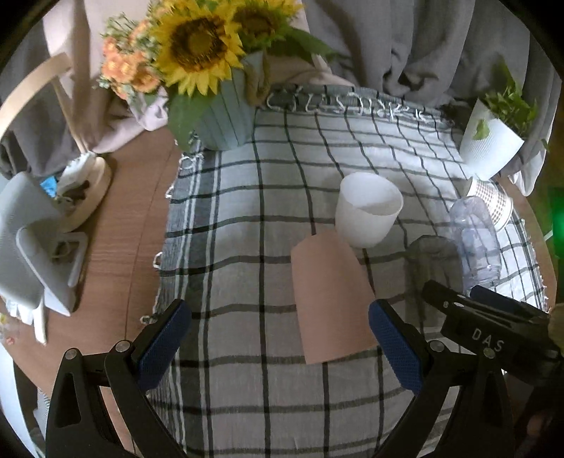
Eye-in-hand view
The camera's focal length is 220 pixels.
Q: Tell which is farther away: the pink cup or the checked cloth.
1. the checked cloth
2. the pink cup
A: 1.
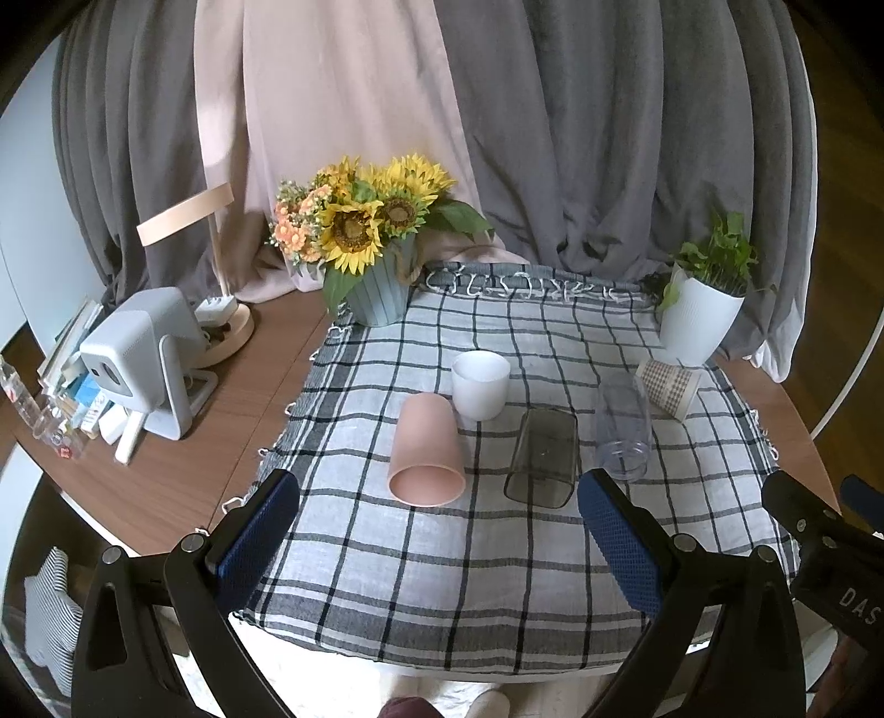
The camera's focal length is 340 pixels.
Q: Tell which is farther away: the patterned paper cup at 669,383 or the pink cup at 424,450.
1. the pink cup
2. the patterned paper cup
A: 2.
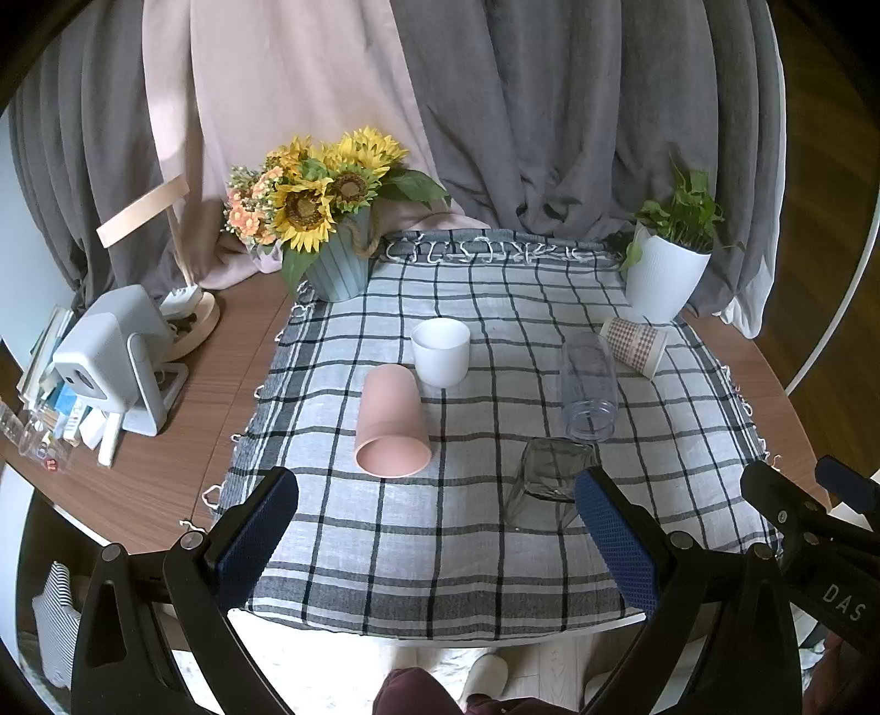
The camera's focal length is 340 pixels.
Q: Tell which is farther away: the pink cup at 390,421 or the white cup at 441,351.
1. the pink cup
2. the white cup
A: 2.
